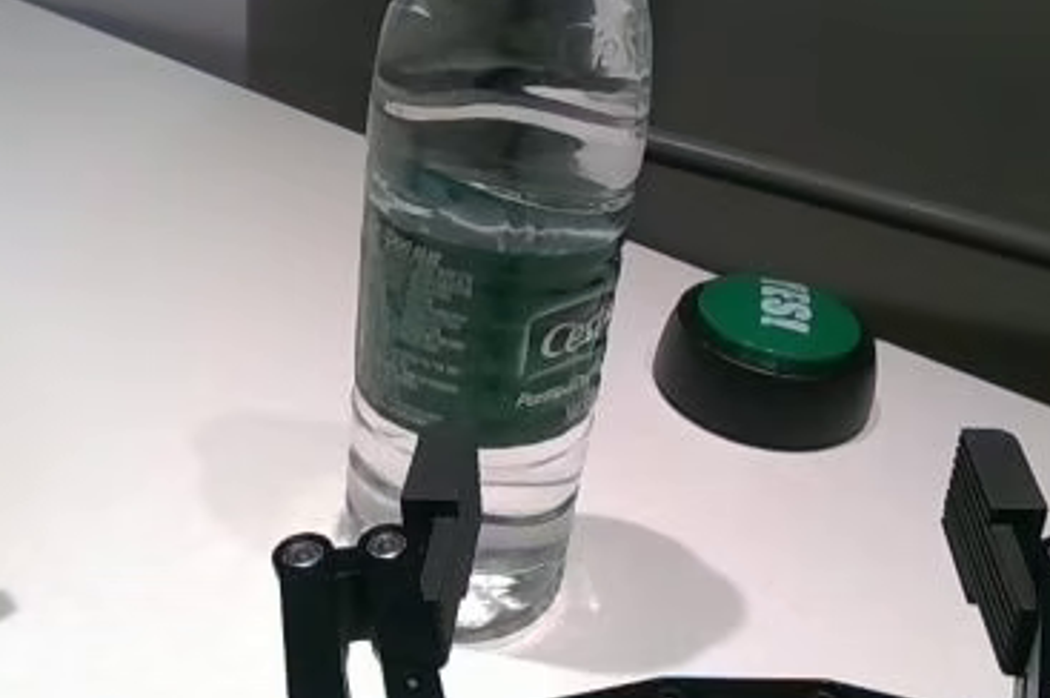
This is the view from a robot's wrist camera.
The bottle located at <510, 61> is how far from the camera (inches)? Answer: 8.9 in.
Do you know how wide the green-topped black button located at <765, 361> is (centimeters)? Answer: 8.0 cm.
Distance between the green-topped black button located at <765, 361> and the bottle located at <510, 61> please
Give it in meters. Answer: 0.201 m.
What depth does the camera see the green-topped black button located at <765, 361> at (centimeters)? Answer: 40.2 cm.
